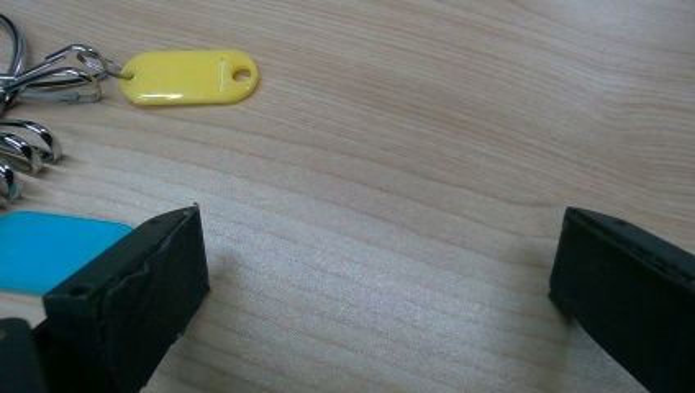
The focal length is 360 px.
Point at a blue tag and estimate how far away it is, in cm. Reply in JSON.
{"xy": [51, 243], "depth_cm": 9.7}
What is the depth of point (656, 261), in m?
0.061
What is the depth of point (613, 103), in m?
0.126
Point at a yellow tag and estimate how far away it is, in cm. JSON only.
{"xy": [179, 77], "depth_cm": 12.4}
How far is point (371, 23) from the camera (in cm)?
14.4
